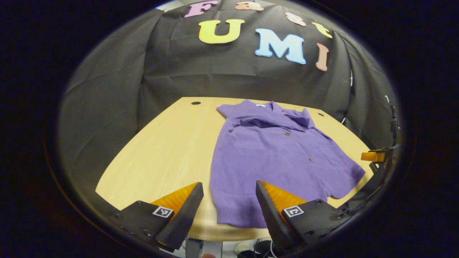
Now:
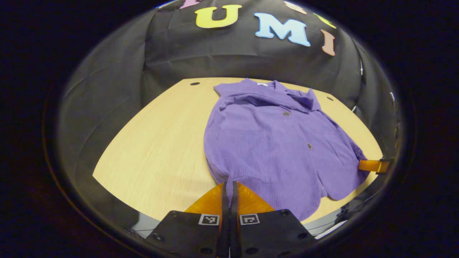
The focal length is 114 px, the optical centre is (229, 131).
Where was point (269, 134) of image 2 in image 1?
[278, 154]
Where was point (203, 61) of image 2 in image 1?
[203, 79]
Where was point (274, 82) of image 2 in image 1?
[271, 103]
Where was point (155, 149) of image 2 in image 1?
[170, 172]
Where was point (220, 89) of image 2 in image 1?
[224, 110]
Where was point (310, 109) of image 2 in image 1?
[306, 128]
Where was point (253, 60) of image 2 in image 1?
[251, 81]
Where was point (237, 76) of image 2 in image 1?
[236, 97]
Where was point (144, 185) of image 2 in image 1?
hidden
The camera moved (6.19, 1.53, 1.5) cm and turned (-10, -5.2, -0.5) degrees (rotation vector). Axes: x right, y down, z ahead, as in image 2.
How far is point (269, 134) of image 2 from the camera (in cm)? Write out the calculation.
In image 1: (278, 154)
Lens distortion: too large to triangulate
Depth by eye ≈ 26.6 cm
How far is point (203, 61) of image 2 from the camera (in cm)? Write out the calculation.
In image 1: (203, 79)
Lens distortion: too large to triangulate
Depth by eye ≈ 67.5 cm
